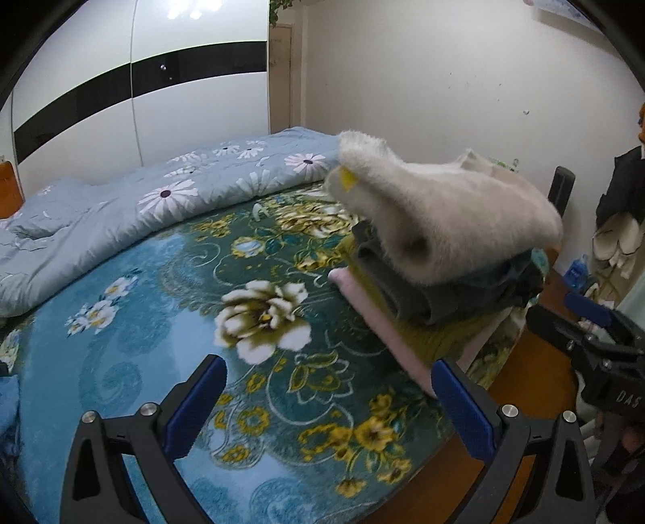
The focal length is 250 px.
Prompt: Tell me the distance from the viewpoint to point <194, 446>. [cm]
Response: 22 cm

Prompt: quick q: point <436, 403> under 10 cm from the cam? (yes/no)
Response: No

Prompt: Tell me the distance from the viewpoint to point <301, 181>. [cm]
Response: 73 cm

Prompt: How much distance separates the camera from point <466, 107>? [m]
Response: 1.35 m

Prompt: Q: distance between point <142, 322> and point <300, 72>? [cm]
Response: 386 cm

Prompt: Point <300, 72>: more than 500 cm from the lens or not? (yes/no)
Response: No

